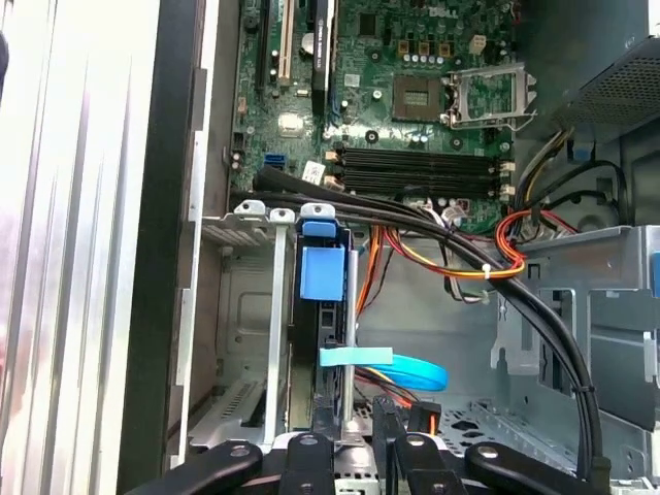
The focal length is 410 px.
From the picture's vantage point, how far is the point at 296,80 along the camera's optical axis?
14.05 inches

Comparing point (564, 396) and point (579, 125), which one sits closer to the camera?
point (564, 396)

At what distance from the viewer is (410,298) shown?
364mm

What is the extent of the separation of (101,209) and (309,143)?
193mm

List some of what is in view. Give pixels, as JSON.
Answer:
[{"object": "light-blue data cable", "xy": [397, 367]}]

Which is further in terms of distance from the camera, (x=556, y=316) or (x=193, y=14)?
(x=556, y=316)

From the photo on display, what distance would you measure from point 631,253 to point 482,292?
12.2cm

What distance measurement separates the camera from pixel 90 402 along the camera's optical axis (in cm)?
34.4

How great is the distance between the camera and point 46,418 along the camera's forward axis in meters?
0.340

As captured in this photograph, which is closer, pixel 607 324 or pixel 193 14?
pixel 193 14

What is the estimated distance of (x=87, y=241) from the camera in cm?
35.6

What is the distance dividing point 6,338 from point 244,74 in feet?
1.008

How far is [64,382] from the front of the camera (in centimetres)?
34.5

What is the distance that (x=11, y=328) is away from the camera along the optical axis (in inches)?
13.68

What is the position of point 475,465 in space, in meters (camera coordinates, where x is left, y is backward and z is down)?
(-0.037, -0.103, 0.055)

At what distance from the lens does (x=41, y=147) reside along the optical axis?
360mm

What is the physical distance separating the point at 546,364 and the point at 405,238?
148 mm

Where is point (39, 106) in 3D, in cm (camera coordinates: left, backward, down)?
(26.2, -36.3, -13.0)
